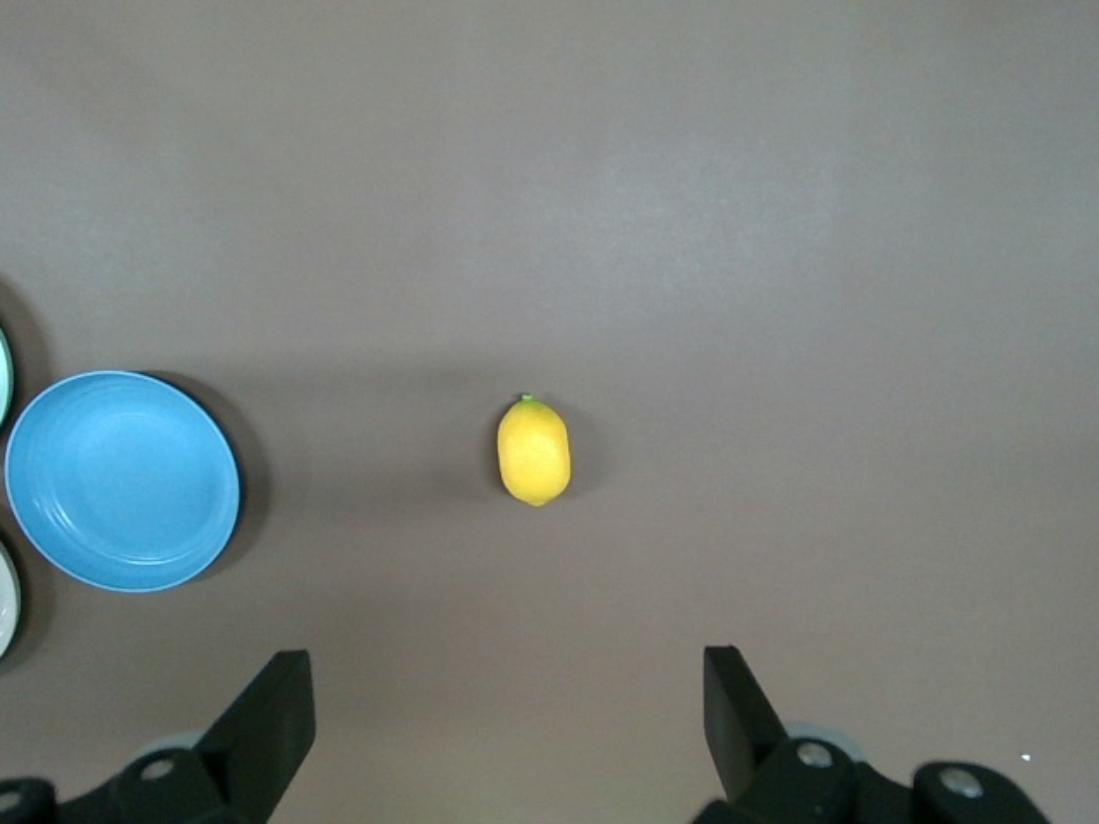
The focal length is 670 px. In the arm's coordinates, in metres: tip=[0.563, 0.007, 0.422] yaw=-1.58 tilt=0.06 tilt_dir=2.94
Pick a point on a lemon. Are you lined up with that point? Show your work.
Lemon: pixel (533, 438)
Going straight down, the gripper lands at: (540, 405)
Error right in the image: about -0.006 m
Error up in the image: about -0.023 m
Image right, in the arm's axes = (cos(yaw), sin(yaw)) = (cos(-1.58), sin(-1.58)) = (-0.009, -1.000)
Image up, in the arm's axes = (-sin(yaw), cos(yaw)) = (1.000, -0.009)
Move = error right * image right + error up * image up = -0.006 * (-0.009, -1.000) + (-0.023) * (1.000, -0.009) = (-0.023, 0.006) m
Goal = tip + move = (0.563, 0.007) + (-0.023, 0.006) = (0.540, 0.013) m
Distance to move = sqrt((-0.023)^2 + 0.006^2) = 0.024 m
Lined up (within 0.02 m)? 0.024 >= 0.02, so no
